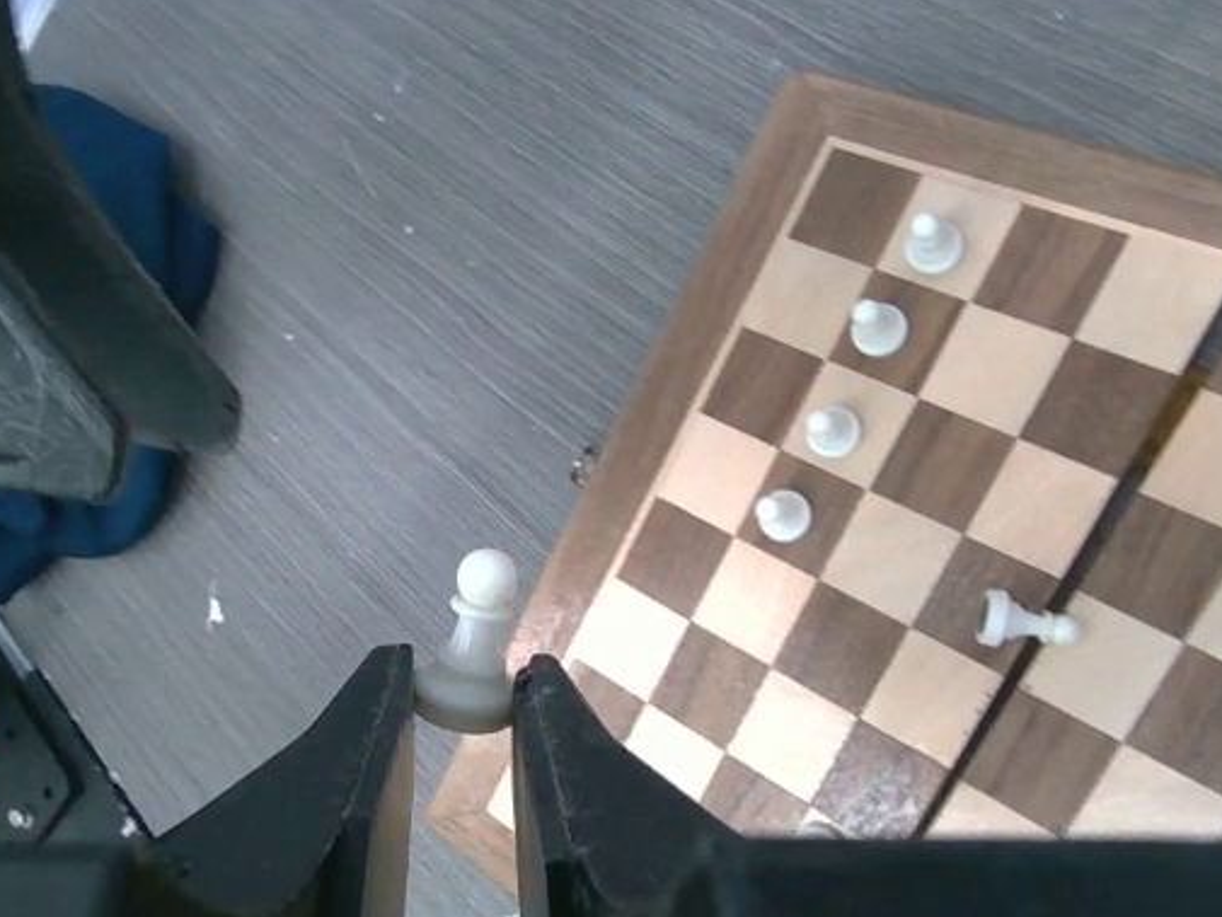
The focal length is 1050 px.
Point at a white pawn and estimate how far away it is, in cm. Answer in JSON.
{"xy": [460, 681], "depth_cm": 14.5}
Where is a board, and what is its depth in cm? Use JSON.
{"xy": [782, 668], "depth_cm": 32.2}
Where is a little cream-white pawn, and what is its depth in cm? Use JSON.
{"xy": [874, 318], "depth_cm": 30.1}
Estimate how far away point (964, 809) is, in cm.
29.3
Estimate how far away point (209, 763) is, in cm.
46.8
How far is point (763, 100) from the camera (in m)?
0.367
